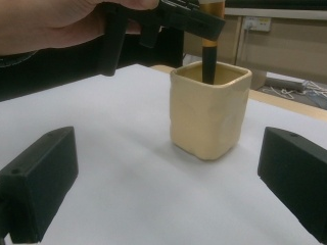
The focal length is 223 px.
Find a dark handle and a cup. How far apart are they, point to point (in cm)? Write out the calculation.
Dark handle: pixel (209, 63), depth ≈ 27.0 cm
Cup: pixel (209, 108), depth ≈ 25.2 cm
Difference across the image ≈ 5.6 cm
Depth difference = 27.0 - 25.2 = 1.8 cm
Distance = √(difference across the image² + depth difference²) = √(5.6² + 1.8²) = 5.9 cm
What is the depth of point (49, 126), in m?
0.40
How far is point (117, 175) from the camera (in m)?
0.28
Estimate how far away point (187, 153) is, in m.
0.31
